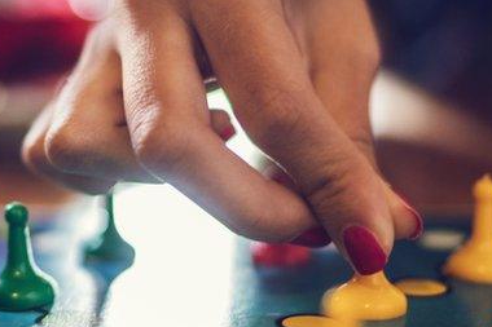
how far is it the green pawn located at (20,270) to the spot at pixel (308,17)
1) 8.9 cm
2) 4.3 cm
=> 1
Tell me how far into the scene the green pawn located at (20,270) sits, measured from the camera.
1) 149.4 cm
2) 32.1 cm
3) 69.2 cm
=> 2
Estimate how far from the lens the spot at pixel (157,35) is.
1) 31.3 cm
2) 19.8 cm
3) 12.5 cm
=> 1
